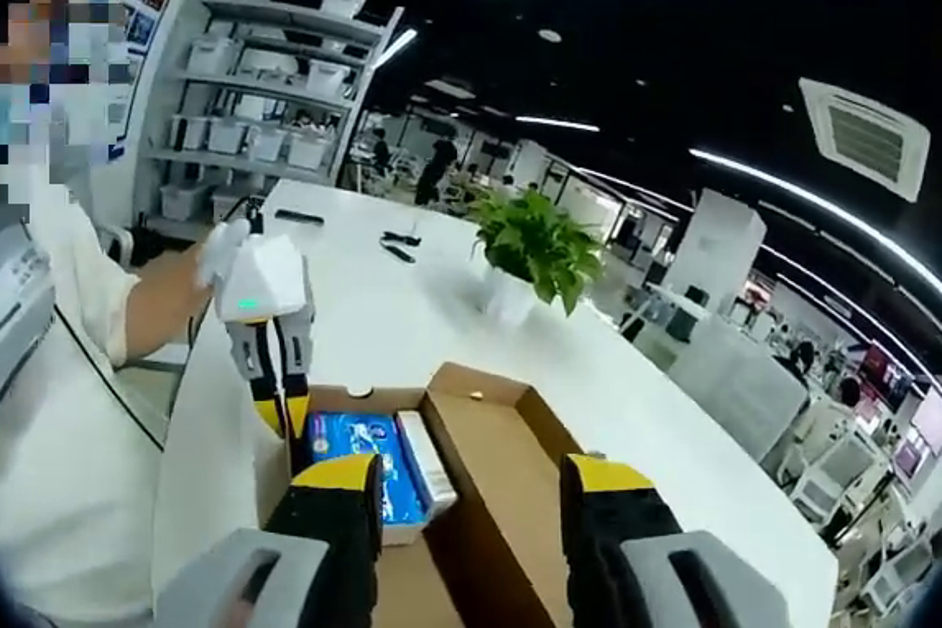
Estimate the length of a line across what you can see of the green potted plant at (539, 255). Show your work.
Real span: about 25.6 cm
Edges: (532, 189), (545, 302)
Span in the image = sqrt((545 - 532)^2 + (302 - 189)^2) = 114 px
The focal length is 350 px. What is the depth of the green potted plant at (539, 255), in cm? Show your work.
Distance from the camera = focal length * real span / span in the image = 350 * 25.6 / 114 = 78.6 cm
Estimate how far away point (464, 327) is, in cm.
76.4
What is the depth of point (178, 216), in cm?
192.8
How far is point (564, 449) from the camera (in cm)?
38.3
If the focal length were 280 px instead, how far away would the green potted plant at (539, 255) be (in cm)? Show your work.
Distance from the camera = focal length * real span / span in the image = 280 * 25.6 / 114 = 62.9 cm
